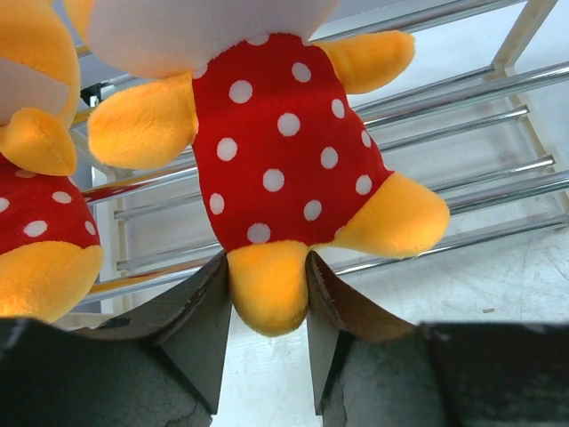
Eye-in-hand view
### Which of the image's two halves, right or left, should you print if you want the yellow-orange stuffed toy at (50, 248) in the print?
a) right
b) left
b) left

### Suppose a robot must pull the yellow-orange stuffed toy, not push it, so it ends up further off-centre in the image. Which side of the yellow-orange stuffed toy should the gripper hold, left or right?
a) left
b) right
a) left

